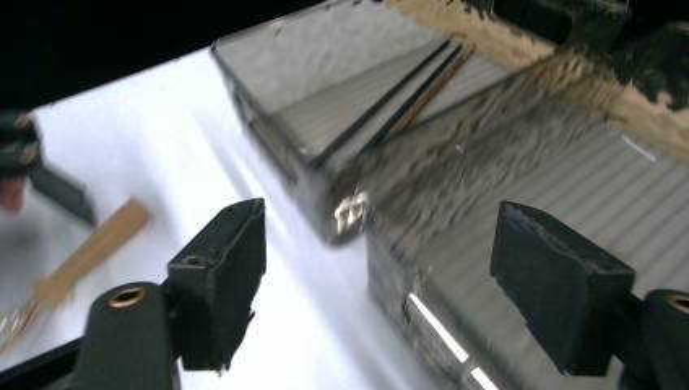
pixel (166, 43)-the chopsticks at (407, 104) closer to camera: The chopsticks at (407, 104).
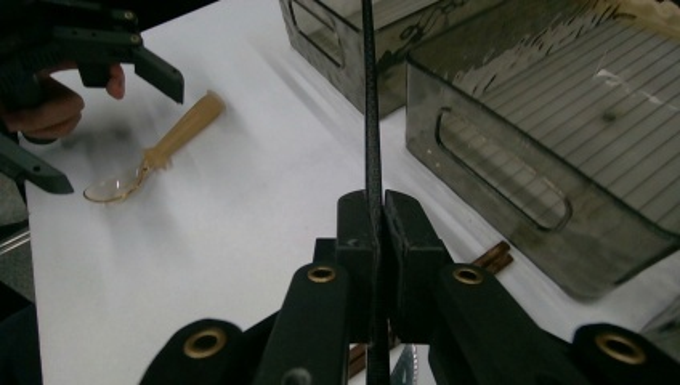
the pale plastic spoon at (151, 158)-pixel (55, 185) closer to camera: Pixel (55, 185).
